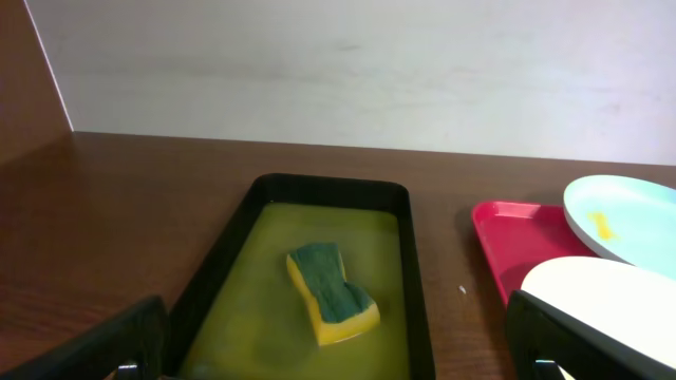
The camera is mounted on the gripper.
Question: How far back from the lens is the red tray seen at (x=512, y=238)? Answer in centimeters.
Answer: 40.5 cm.

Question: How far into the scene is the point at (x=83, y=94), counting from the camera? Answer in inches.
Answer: 25.1 in.

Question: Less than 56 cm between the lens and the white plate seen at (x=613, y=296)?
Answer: Yes.

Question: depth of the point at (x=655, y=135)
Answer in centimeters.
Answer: 58.4 cm.

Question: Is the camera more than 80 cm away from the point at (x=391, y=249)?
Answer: No.

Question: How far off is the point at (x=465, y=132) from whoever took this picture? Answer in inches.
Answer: 24.0 in.

